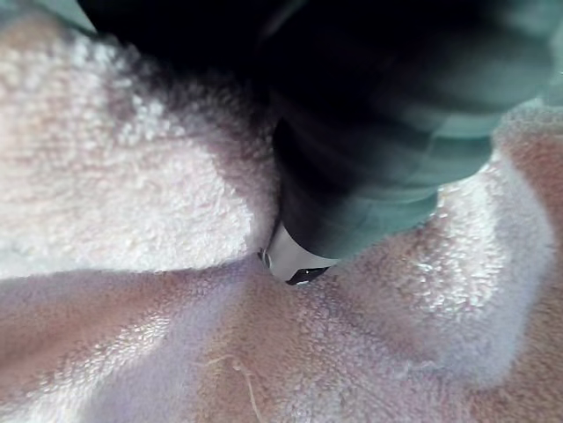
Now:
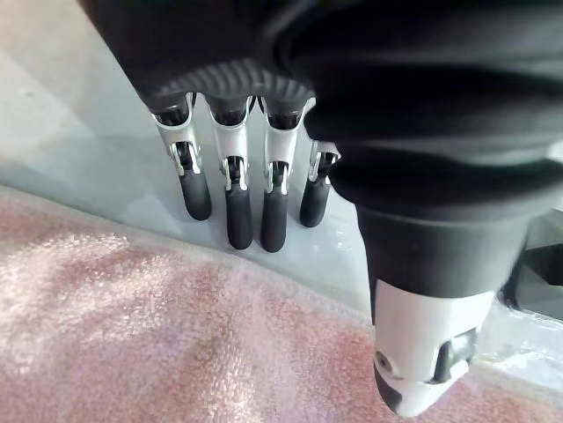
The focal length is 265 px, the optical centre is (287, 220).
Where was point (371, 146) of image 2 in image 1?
on the gripper
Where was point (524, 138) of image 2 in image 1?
moved
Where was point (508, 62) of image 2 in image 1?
moved
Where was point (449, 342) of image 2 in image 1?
moved
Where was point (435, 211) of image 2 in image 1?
on the gripper
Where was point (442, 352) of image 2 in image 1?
moved
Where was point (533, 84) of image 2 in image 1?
moved
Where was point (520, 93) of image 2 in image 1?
moved
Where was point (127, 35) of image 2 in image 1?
on the gripper
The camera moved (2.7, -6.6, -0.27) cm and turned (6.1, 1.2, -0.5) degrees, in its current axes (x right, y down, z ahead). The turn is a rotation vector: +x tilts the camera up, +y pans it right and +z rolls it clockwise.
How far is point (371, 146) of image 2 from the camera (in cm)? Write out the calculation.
Same point in image 1: it moves with the camera, so can't triangulate
Estimated depth ≈ 5.9 cm
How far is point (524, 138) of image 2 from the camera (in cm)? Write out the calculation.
Same point in image 1: it moved, so can't triangulate
Estimated depth ≈ 4.8 cm
